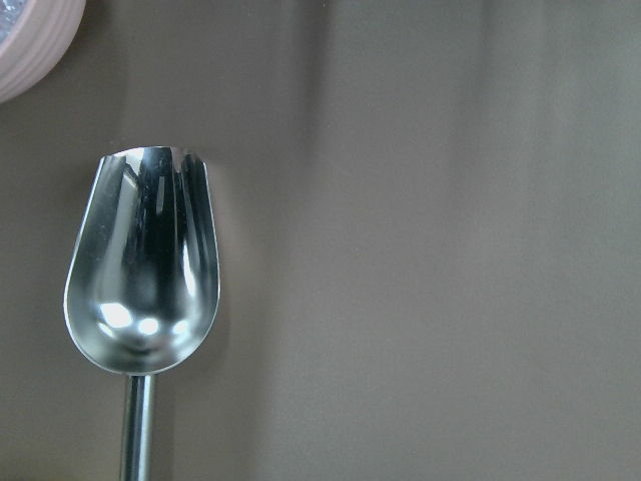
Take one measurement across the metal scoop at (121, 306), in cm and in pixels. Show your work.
Actual size ≈ 9.0 cm
Opposite edges: (65, 293), (209, 328)
Apparent size = √((209 − 65)² + (328 − 293)²) = 148 px
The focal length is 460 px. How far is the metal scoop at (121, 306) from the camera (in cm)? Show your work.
Depth = focal length × actual size / apparent size = 460 × 9.0 / 148 = 28.0 cm
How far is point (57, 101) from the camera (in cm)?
31.3
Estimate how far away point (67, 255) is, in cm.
31.9
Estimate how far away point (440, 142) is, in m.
0.31
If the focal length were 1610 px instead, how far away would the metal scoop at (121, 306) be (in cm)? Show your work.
Depth = focal length × actual size / apparent size = 1610 × 9.0 / 148 = 97.9 cm
